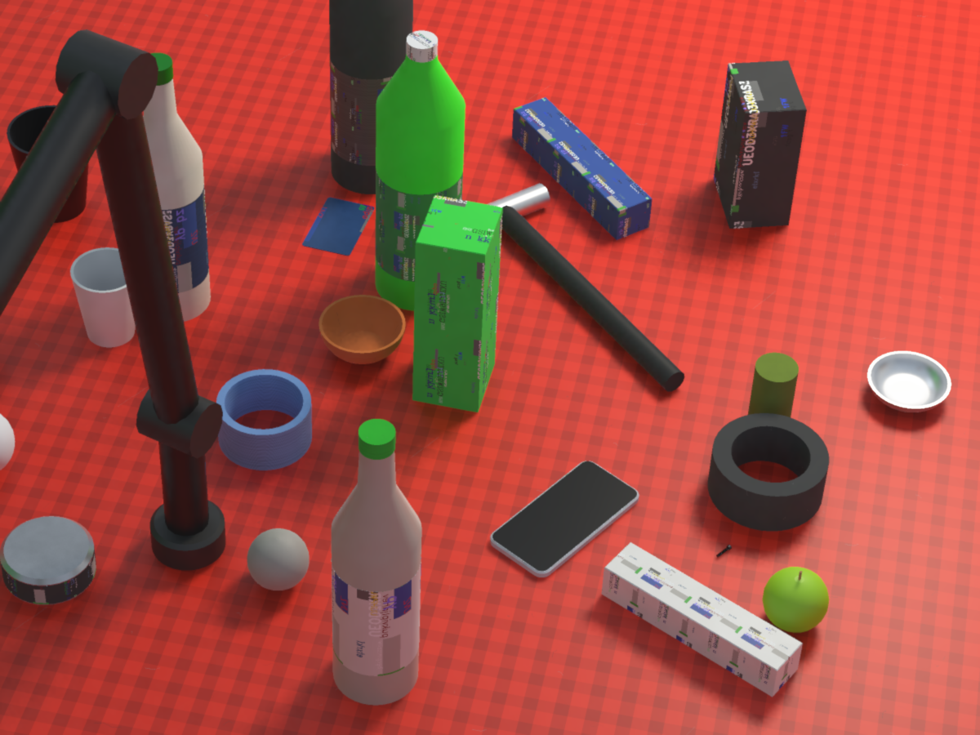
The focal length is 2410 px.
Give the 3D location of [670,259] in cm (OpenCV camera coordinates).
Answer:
(19.3, -11.6, 257.5)

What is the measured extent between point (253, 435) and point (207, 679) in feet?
0.869

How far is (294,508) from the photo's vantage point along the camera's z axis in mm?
2290

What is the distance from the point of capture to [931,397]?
2.426 m

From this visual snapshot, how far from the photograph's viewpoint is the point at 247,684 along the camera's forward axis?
213.3cm

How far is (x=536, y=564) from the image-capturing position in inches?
88.11

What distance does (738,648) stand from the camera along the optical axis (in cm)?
213.7

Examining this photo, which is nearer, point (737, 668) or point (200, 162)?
point (737, 668)

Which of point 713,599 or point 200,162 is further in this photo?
point 200,162

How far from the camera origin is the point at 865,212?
8.675 feet

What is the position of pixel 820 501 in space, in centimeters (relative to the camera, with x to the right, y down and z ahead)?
(31.6, 12.9, 230.8)

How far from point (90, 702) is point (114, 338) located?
45.7cm

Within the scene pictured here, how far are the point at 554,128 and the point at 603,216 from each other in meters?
0.130

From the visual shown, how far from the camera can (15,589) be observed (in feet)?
7.166

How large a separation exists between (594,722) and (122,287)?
2.159ft

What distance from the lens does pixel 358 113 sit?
2.562 m

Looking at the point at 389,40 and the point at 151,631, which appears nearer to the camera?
the point at 151,631
